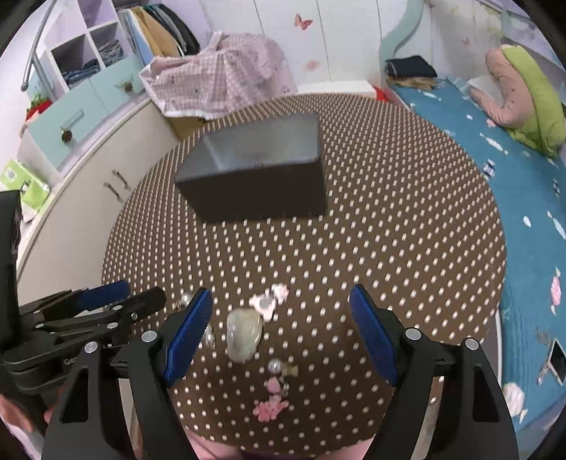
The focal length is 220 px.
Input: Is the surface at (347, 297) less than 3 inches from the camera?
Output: no
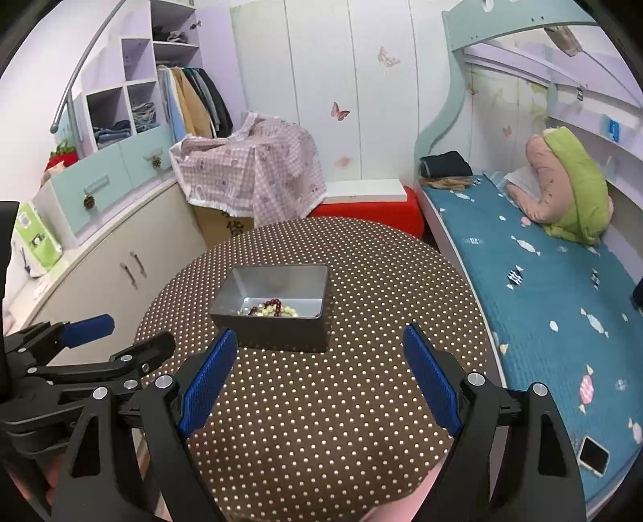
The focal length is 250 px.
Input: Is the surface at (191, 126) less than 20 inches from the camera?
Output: no
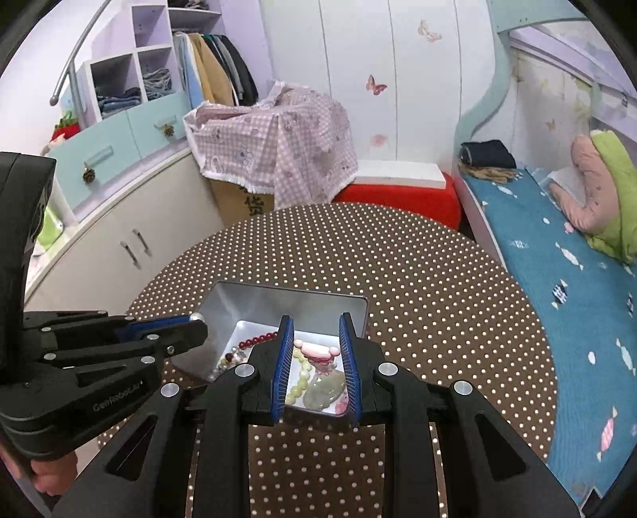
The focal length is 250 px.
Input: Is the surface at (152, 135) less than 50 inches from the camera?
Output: yes
